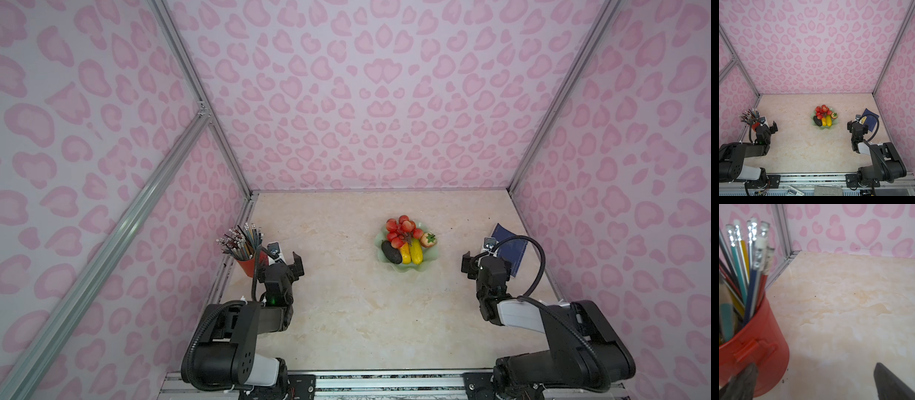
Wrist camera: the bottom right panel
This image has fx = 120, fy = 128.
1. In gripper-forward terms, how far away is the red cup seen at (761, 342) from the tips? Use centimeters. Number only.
2
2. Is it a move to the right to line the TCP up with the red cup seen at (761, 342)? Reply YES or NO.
NO
